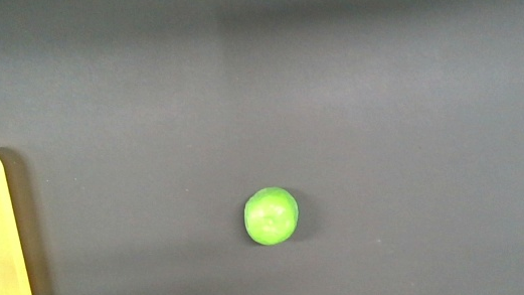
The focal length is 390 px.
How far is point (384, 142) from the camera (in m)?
0.550
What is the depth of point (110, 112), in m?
0.551
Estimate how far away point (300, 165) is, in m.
0.558
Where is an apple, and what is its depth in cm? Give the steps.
Location: (270, 216)
Opposite edges: (271, 187), (271, 245)
Span in the image = 245 − 187 = 58 px
True span ≈ 7.6 cm
Depth = focal length × true span ÷ span in the image = 390 × 7.6 ÷ 58 = 51.1 cm
